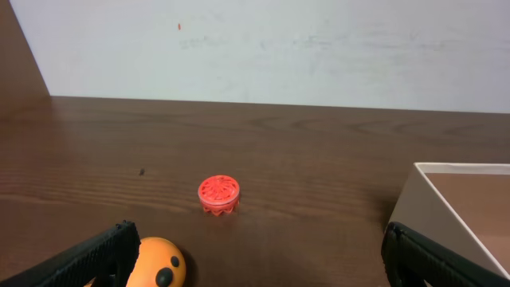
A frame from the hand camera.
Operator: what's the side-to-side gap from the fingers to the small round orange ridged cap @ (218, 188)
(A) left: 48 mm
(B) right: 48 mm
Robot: A
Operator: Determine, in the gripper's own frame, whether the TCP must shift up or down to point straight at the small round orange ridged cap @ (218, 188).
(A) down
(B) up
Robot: A
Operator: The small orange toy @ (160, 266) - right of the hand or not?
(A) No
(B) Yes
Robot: A
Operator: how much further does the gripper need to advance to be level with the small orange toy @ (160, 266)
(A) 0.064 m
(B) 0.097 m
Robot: A
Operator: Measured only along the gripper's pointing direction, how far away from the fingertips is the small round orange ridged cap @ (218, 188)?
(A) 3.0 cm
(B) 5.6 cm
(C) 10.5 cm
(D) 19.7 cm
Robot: D
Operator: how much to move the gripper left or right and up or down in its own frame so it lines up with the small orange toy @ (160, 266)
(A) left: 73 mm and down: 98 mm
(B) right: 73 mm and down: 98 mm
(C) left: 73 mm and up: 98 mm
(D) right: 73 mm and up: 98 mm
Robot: A
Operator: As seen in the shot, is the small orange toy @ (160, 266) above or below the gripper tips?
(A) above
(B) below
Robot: B
